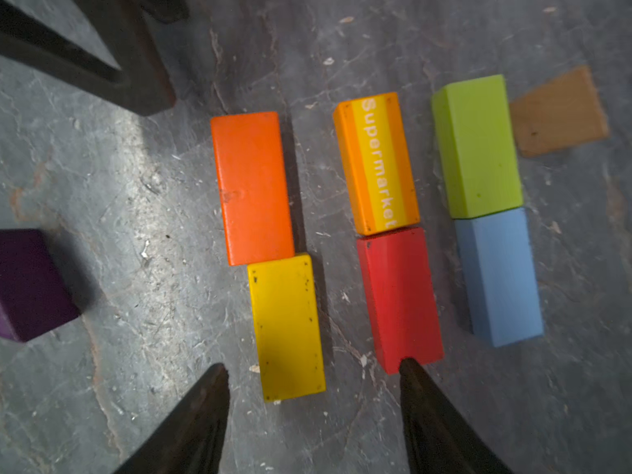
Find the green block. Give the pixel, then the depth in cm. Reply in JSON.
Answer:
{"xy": [476, 146], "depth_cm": 13.1}

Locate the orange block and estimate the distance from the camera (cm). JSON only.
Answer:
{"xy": [252, 188], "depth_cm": 11.8}

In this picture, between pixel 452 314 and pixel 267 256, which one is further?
pixel 452 314

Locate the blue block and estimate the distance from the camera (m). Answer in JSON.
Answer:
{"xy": [498, 278], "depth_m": 0.136}

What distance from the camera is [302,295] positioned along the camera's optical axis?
0.405ft

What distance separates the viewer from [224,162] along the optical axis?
116 mm

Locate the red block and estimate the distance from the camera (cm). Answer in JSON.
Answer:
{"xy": [399, 299], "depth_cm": 12.9}

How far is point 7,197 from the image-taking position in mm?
118

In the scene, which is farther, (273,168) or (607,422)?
(607,422)

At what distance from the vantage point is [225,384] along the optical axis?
0.097m

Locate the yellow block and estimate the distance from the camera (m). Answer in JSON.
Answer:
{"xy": [285, 329], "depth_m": 0.123}

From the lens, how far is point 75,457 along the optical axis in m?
0.126

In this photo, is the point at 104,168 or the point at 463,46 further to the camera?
the point at 463,46

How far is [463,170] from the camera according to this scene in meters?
0.131

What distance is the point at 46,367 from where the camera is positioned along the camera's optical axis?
0.123 m

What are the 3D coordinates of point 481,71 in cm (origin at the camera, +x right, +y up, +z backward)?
(8.7, 8.2, -14.5)

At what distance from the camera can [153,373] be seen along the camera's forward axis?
12.9cm

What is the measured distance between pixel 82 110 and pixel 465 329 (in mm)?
212

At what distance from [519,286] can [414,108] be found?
0.321ft

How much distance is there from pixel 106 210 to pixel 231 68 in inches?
3.31

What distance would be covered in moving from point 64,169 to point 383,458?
0.203 metres

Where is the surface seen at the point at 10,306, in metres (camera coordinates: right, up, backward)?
(-0.112, -0.024, -0.100)
